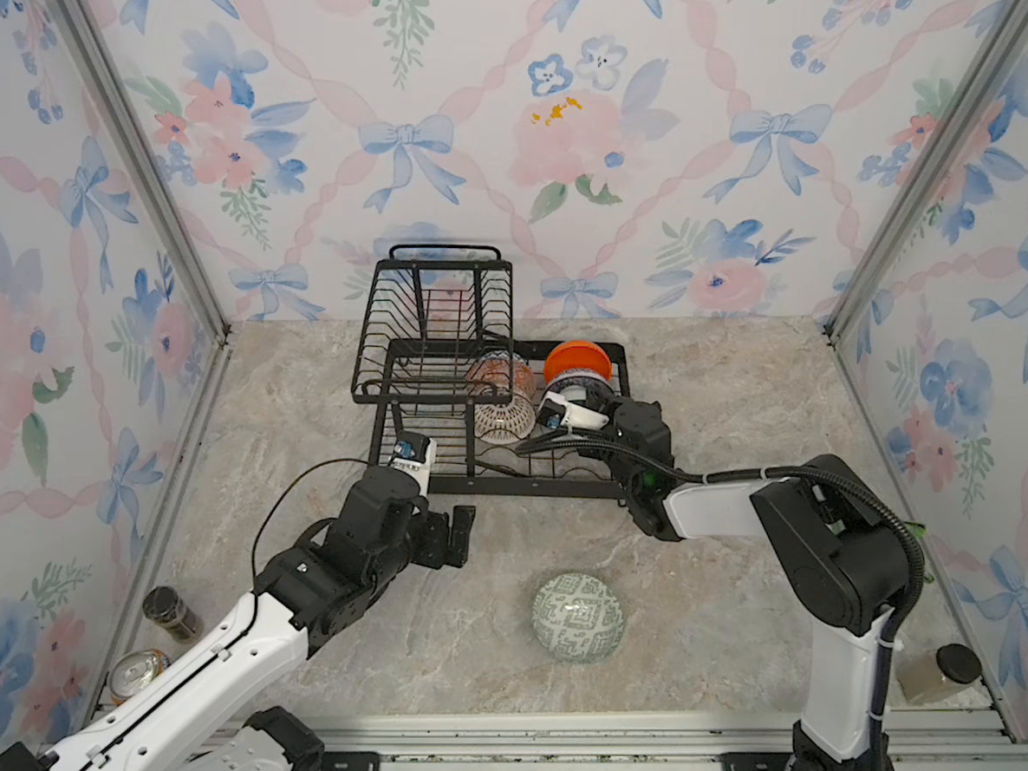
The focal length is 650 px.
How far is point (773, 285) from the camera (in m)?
1.202
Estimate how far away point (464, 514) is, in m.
0.720
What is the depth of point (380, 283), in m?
0.965
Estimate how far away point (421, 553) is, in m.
0.713
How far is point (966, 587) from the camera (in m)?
0.941
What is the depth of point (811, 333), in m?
1.237
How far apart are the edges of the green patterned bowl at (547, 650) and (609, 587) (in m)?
0.116
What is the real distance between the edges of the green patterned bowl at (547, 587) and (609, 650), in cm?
11.1
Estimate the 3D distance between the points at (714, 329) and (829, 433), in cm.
28.0
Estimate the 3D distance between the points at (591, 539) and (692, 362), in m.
0.420
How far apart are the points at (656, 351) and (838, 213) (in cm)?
37.2
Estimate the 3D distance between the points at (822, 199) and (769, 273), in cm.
16.0
